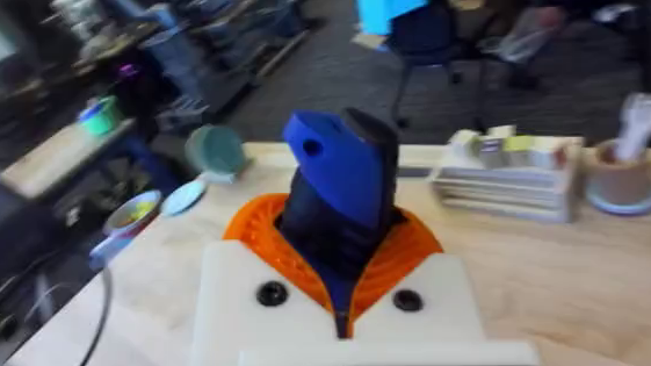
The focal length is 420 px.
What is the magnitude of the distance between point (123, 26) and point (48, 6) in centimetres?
125.6

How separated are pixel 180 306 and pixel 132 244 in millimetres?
324

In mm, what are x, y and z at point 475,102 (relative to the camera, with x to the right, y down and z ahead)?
(906, -485, 2546)

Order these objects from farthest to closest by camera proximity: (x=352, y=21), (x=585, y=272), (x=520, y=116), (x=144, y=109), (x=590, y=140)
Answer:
(x=352, y=21) → (x=144, y=109) → (x=520, y=116) → (x=590, y=140) → (x=585, y=272)

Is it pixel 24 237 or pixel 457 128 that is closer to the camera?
pixel 24 237

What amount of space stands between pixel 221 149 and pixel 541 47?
234.5cm

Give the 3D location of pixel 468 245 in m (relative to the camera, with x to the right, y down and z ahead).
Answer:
(0.192, 0.085, 0.568)

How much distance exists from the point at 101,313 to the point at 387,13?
166.7cm

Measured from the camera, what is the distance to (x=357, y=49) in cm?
413.9

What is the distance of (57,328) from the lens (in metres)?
0.847

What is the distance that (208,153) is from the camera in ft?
3.238

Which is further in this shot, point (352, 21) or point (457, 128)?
point (352, 21)

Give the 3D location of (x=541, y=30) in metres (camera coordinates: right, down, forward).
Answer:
(1.312, -0.926, 2.543)

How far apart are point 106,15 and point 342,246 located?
5.383 metres

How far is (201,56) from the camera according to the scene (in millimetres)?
4547

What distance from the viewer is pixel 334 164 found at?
6.50 inches

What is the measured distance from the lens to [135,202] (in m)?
1.158

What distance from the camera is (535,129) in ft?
7.011

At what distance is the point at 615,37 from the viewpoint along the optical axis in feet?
8.022

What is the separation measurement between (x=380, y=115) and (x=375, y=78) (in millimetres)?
618

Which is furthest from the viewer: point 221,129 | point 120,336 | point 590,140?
point 590,140

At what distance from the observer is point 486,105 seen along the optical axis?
248.9 cm

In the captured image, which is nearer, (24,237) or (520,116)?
(24,237)
